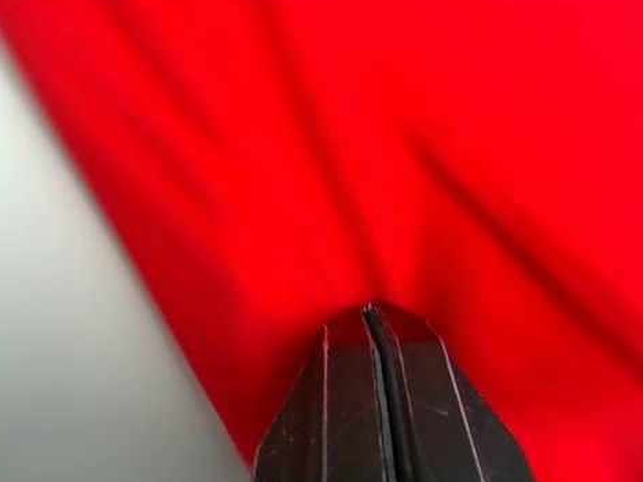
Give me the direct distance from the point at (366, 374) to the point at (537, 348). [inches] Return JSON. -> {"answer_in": 1.4}
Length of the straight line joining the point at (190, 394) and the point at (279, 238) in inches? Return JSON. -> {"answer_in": 1.2}
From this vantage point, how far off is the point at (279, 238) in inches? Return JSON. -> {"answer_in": 3.5}
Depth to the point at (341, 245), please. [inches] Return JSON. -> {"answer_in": 3.5}
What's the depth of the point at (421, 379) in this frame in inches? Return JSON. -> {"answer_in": 2.8}
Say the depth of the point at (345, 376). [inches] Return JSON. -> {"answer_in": 2.8}
